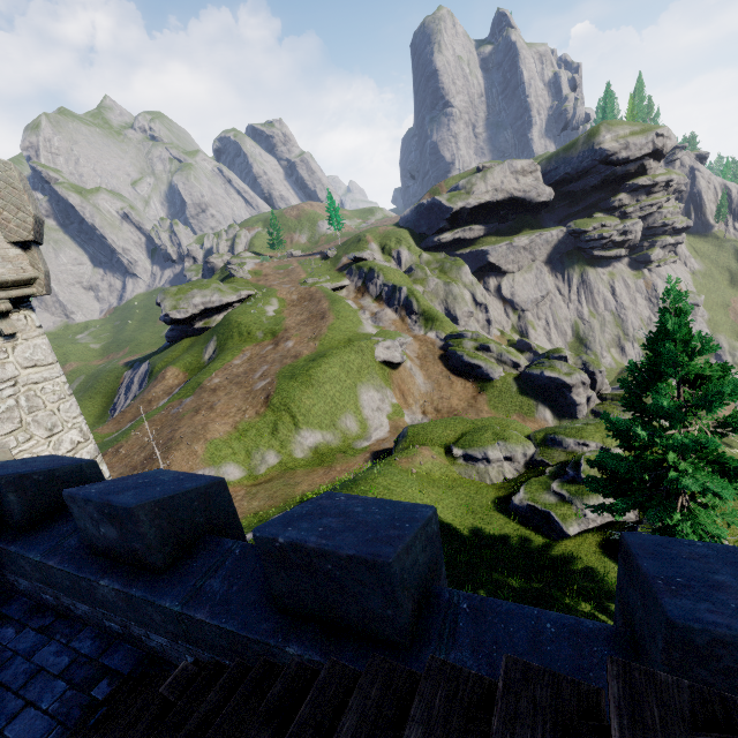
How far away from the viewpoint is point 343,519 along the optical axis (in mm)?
3508

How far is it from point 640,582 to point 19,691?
6706 mm

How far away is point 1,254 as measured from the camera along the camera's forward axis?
357 inches

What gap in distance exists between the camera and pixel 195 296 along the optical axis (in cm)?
5359

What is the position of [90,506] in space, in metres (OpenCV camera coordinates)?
(-3.27, 1.62, 4.34)

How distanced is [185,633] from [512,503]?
1935cm

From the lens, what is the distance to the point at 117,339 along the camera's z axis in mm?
78312

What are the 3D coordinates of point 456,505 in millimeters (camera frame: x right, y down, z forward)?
(4866, 7638, 20625)

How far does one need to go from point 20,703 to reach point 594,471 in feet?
71.1

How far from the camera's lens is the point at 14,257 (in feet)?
30.6

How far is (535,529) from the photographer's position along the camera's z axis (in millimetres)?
18906

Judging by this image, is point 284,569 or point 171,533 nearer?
point 284,569

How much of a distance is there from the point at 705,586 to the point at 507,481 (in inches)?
904

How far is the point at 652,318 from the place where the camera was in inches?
2638

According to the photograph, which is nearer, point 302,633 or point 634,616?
point 634,616

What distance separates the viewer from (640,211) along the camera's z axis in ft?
218

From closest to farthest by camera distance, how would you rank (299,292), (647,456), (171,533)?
(171,533), (647,456), (299,292)

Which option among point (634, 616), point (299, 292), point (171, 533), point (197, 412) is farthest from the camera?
point (299, 292)

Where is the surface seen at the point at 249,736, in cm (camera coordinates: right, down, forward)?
(-65, 200, 201)

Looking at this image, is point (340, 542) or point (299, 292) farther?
point (299, 292)

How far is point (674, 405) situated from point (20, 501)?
1540 centimetres

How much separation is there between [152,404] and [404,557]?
4579 centimetres

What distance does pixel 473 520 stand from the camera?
771 inches
